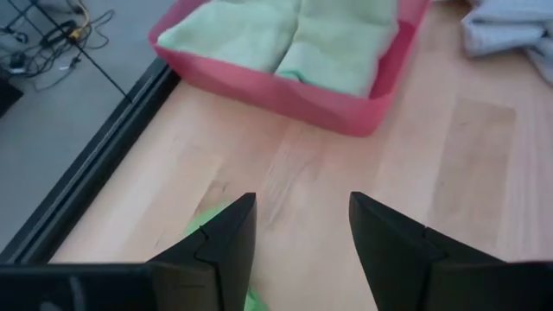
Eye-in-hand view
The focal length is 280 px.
offset to the bright green towel at pixel (237,31), gripper frame:
5.8 centimetres left; 8.2 centimetres up; 24.6 centimetres forward
